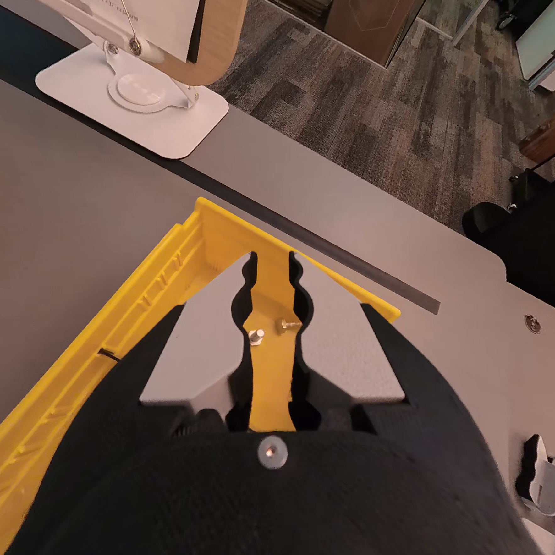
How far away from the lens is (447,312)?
38.2 centimetres

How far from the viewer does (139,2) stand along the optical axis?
0.21m

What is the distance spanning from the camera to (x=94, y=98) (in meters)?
0.35

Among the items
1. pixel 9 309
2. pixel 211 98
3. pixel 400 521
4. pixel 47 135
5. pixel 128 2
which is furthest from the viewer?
pixel 211 98

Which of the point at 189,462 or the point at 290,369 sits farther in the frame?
the point at 290,369

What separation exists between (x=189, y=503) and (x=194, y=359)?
0.115 feet

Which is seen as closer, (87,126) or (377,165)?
(87,126)

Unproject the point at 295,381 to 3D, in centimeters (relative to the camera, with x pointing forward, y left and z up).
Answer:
(7.9, -0.6, -3.2)

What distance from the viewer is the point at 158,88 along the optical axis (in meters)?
0.38

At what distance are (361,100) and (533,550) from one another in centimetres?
228.1

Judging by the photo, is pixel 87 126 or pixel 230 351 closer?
pixel 230 351

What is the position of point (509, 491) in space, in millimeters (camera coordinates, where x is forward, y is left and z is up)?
(335, -305, -282)

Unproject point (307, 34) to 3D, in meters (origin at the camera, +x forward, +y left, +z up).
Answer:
(1.984, -0.241, 1.909)

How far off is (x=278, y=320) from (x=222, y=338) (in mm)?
226

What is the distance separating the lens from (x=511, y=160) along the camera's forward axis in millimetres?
2024

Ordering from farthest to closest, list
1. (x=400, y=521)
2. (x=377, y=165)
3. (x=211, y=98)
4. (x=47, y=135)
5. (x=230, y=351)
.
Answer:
1. (x=377, y=165)
2. (x=211, y=98)
3. (x=47, y=135)
4. (x=230, y=351)
5. (x=400, y=521)

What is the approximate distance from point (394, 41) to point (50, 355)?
2.72 m

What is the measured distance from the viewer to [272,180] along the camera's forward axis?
0.39m

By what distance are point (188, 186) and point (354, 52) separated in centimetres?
253.3

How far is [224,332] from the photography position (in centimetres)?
8.3

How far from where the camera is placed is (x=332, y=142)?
1.57 m

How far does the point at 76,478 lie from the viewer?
0.164ft

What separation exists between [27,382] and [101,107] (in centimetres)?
35.5
